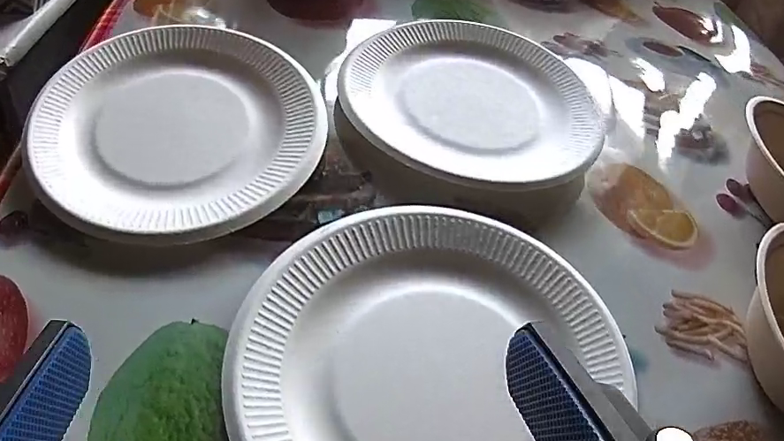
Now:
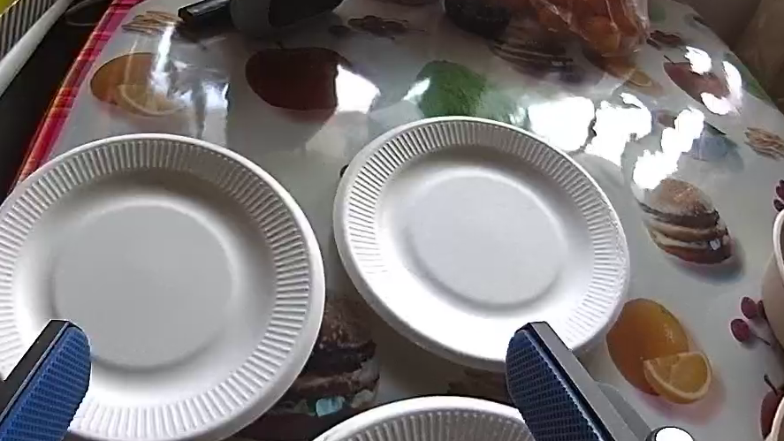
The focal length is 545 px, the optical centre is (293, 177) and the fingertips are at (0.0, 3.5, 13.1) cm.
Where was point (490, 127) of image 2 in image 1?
[476, 27]
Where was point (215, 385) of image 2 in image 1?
[228, 195]
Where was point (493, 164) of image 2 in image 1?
[480, 55]
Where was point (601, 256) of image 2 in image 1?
[578, 119]
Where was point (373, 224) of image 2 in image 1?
[371, 90]
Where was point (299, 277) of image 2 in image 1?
[305, 119]
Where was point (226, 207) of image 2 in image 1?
[246, 75]
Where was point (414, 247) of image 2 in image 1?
[407, 107]
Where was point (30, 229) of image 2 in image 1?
[78, 89]
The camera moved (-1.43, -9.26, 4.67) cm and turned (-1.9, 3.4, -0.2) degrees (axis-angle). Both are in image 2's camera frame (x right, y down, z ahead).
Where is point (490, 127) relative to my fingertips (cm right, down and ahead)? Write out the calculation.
In image 1: (476, 27)
Lens distortion: too large to triangulate
Depth ≈ 34.2 cm
Right of the camera ≈ 13.1 cm
Down from the camera ≈ -3.3 cm
From the fingertips = (right, down, depth) − fingertips = (13.1, -3.3, 34.2) − (0.0, 3.5, 13.1) = (13.1, -6.8, 21.1) cm
Between the fingers? no
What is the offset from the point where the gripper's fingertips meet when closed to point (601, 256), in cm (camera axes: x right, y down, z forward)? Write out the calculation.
In image 1: (578, 119)
Lens distortion: too large to triangulate
Depth ≈ 27.8 cm
Right of the camera ≈ 17.9 cm
Down from the camera ≈ 4.6 cm
From the fingertips = (right, down, depth) − fingertips = (17.9, 4.6, 27.8) − (0.0, 3.5, 13.1) = (17.9, 1.1, 14.7) cm
Between the fingers? no
